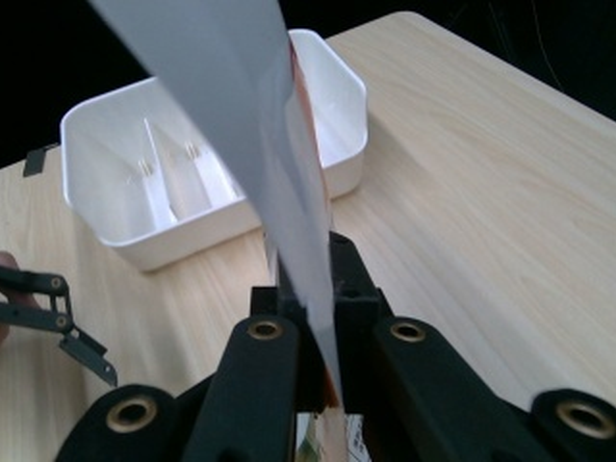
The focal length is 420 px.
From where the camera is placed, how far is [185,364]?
29.2cm

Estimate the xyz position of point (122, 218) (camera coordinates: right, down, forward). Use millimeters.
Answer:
(-170, -12, 369)

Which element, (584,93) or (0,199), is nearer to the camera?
(0,199)

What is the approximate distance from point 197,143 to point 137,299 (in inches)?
6.76

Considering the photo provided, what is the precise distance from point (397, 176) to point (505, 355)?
0.568ft

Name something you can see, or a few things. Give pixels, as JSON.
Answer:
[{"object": "pouch", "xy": [247, 116]}]

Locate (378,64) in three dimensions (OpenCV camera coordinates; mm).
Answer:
(81, -195, 499)

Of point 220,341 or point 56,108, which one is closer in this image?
point 220,341

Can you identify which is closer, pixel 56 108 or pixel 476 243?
pixel 476 243

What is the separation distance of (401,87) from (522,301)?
26.9 cm

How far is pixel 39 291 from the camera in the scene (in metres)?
0.225

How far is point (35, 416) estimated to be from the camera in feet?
0.911

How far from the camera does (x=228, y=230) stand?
33.6 centimetres

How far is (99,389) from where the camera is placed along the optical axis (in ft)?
0.938

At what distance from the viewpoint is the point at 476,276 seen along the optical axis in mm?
314

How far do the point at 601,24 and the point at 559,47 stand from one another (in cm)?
11.4

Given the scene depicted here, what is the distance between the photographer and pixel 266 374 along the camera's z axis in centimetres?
6.0

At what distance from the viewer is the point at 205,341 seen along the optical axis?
0.301m
